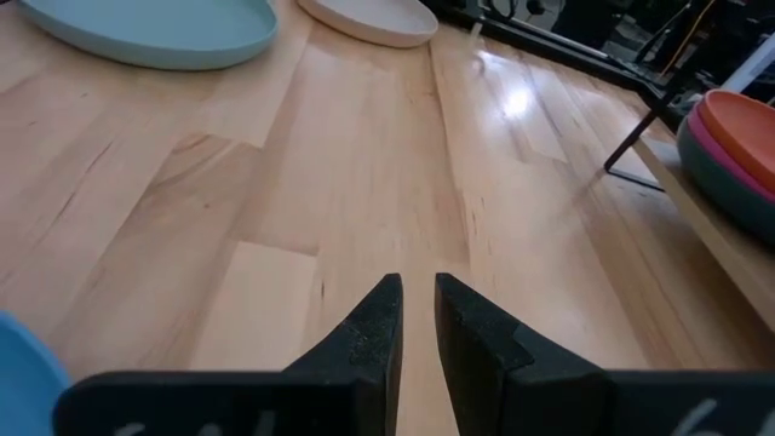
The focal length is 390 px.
What's the left/right, up/down, in/out move that gets the jaws onto the bright blue plate near (x=158, y=34)? (Unit: millimetres) Positive means right and up and forward.

[-187, 85, 235]

